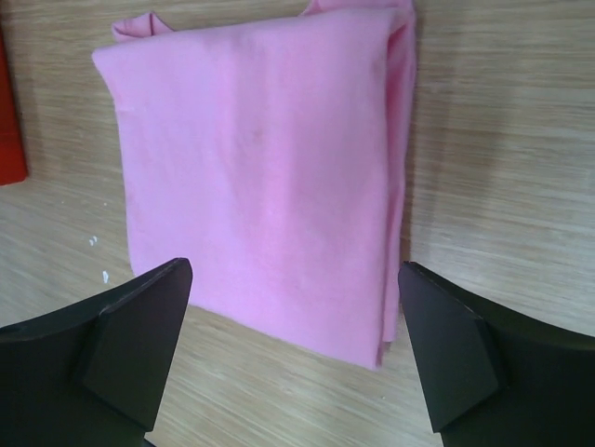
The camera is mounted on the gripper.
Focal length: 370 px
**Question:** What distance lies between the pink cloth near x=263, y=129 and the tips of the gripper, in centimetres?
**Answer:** 9.9

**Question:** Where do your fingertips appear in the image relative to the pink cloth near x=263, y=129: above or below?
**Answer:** below

